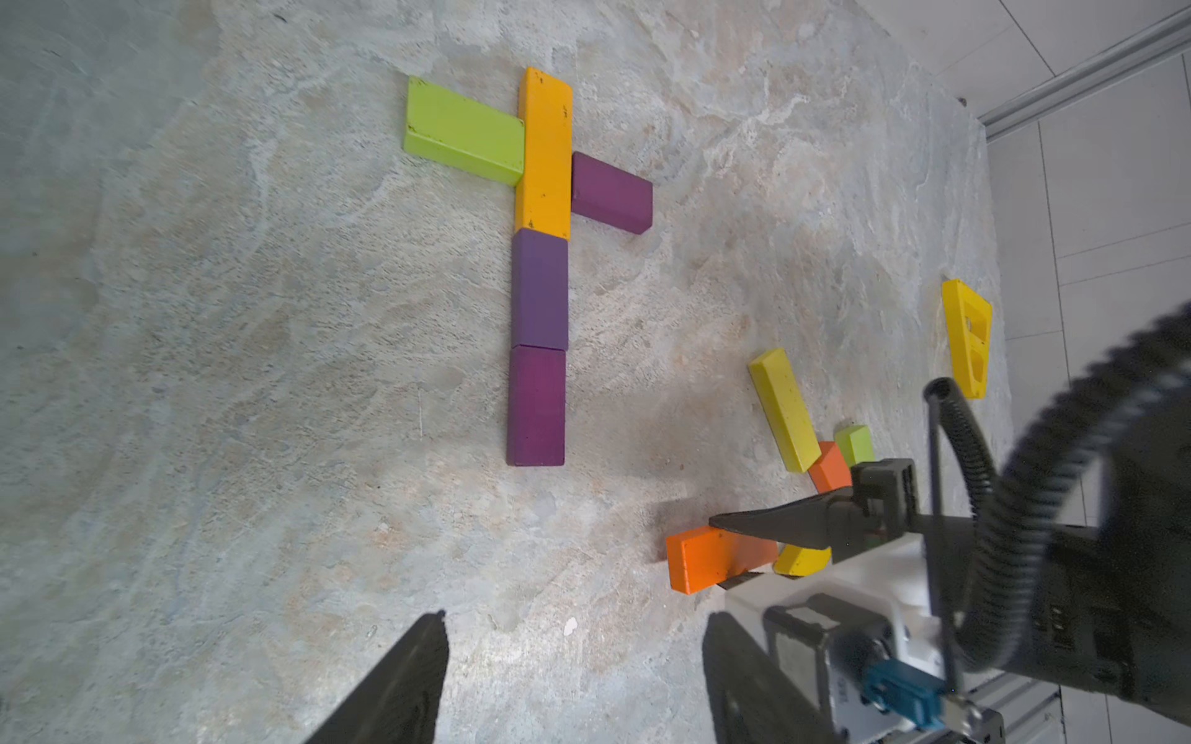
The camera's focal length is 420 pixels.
A gripper closing on the purple block @ x=610, y=191 needs an opening of about 3.2 cm.
The distance of the yellow-orange block @ x=544, y=151 from the lime green block @ x=464, y=132 is about 4.4 cm.
The distance from the camera to the purple block @ x=610, y=191 is 25.2 cm.
